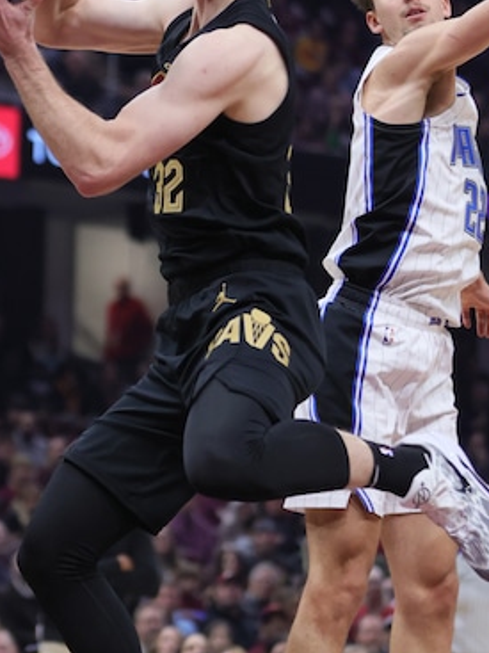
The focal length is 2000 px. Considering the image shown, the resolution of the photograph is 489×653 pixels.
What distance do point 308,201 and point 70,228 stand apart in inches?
158

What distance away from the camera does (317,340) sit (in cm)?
541

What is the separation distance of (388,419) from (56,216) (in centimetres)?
1629

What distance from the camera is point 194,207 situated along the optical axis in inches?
207

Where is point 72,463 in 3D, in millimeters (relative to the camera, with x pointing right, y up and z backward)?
(-455, -362, -5265)

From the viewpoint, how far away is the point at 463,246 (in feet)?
20.2

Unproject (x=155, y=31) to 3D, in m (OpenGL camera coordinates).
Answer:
(-0.26, 0.85, -5.78)

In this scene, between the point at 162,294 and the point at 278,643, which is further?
the point at 162,294

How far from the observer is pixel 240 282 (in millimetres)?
5288

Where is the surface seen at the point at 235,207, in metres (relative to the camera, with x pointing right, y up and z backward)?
(-0.02, 0.32, -5.30)

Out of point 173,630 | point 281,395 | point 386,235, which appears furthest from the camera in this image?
point 173,630

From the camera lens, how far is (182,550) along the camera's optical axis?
1652 centimetres

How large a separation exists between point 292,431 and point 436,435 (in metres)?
1.04

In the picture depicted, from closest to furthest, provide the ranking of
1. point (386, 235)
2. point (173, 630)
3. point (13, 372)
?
point (386, 235) → point (173, 630) → point (13, 372)

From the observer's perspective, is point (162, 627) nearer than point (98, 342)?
Yes

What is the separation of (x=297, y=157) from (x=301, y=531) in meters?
3.62

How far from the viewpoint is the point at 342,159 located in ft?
64.4

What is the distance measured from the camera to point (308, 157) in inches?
759

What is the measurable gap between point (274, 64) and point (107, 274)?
17334 mm

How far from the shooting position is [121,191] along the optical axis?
63.6 feet

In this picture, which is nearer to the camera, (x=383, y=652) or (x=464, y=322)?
(x=464, y=322)

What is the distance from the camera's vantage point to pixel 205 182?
527 cm

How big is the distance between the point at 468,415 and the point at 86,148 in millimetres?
16672
